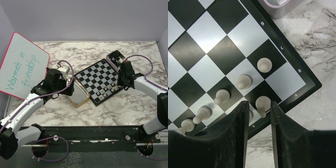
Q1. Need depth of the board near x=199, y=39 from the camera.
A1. Roughly 6.4 inches.

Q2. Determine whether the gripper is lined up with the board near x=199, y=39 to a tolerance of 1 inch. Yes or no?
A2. No.

